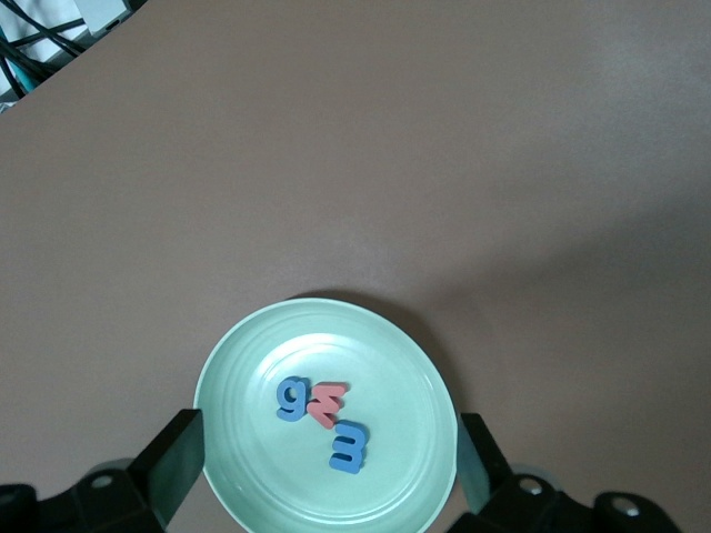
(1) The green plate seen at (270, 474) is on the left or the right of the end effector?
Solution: Left.
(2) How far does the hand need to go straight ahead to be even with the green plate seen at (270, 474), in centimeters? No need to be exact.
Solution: 17 cm.
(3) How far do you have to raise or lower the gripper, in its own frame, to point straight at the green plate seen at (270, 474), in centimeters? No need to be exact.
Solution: Down: 12 cm.
